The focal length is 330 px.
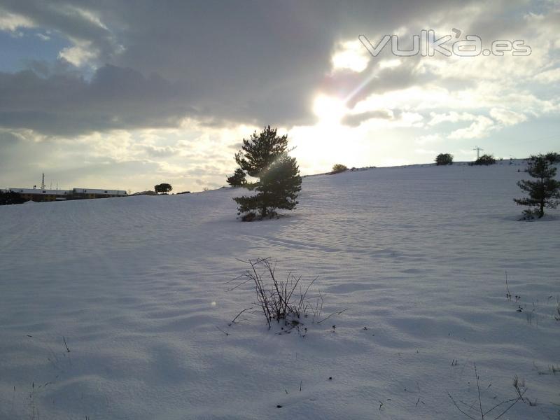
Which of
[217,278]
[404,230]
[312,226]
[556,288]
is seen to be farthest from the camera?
[312,226]

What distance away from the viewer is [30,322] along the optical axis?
393 cm

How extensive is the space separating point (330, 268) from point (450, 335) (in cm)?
323

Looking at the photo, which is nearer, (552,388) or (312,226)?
(552,388)

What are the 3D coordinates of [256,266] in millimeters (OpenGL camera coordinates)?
(-484, -1162, -6766)

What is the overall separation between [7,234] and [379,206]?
1959 cm

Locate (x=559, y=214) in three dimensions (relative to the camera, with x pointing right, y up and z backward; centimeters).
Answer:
(1122, -18, -1316)

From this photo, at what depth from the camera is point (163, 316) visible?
395cm

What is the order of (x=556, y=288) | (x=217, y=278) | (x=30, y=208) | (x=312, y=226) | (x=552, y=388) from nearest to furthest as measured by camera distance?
(x=552, y=388), (x=556, y=288), (x=217, y=278), (x=312, y=226), (x=30, y=208)

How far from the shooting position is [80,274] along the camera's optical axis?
22.1ft

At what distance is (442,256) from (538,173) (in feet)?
30.8

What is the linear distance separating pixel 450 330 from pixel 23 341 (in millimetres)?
4276

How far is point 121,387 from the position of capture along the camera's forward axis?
2.49m

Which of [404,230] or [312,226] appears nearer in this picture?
[404,230]

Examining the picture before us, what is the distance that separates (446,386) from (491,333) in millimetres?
1095

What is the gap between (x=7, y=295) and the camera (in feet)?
17.2

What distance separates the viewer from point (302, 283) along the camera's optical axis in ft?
16.8

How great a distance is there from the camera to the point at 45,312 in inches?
169

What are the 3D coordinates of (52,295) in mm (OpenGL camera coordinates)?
(-3557, -1339, -5121)

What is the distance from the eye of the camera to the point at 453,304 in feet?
12.2

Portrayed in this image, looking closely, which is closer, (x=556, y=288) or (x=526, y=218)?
(x=556, y=288)

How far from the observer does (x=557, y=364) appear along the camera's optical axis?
246 centimetres

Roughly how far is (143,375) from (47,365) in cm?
97
